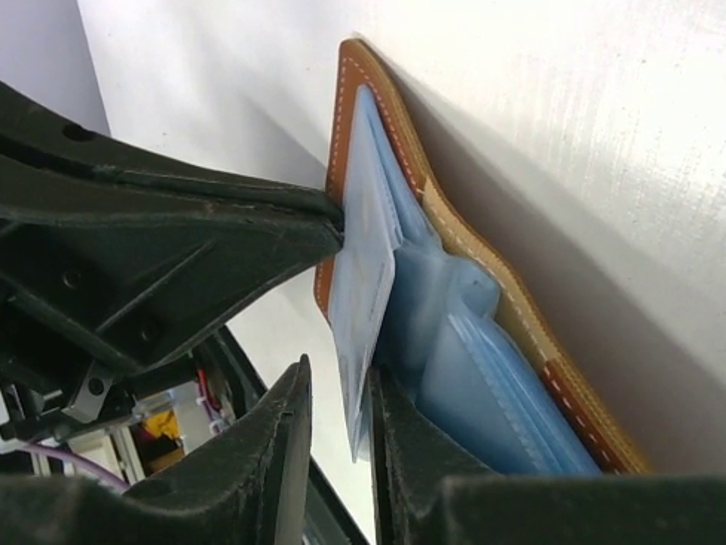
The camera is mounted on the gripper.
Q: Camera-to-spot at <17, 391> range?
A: Maybe 40 centimetres.
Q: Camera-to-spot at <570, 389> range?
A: Maybe 9 centimetres.
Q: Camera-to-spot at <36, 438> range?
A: Maybe 41 centimetres.
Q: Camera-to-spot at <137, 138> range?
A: Maybe 48 centimetres.
